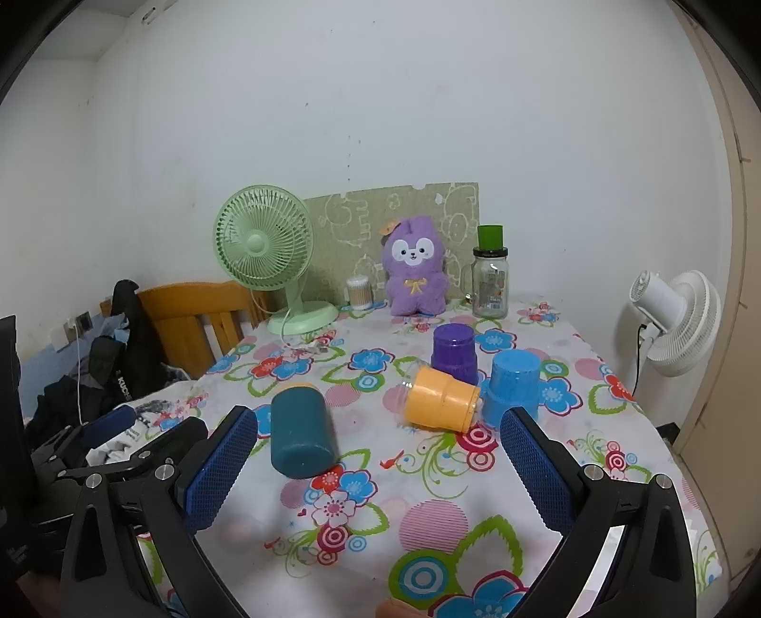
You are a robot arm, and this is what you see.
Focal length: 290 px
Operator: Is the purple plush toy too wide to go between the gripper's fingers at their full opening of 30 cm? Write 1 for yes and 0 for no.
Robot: 0
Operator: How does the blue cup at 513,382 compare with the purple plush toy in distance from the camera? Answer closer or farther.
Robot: closer
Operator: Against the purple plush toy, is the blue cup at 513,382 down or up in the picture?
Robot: down
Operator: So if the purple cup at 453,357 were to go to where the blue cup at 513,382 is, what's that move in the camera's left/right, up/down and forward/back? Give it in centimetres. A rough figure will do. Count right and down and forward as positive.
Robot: [4, 2, -8]
